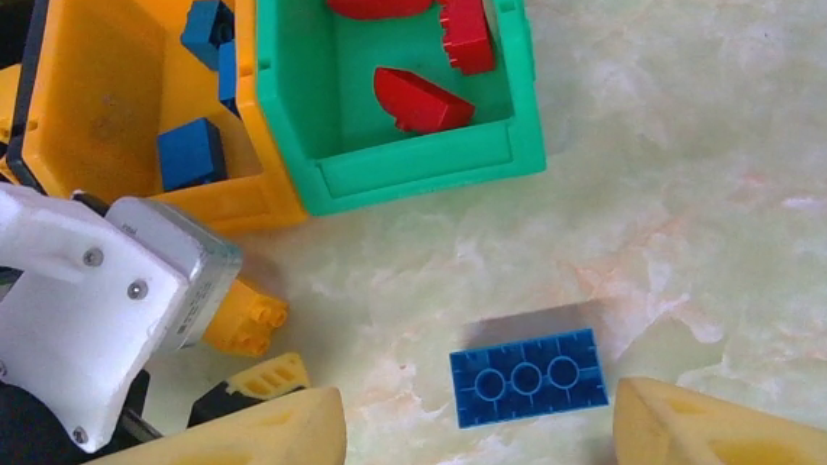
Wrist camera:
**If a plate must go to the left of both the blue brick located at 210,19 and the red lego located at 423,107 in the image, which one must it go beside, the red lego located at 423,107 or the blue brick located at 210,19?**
The blue brick

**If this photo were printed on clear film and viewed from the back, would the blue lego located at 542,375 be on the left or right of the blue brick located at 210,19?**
Left

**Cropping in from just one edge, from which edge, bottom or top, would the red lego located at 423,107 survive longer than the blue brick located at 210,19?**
Top

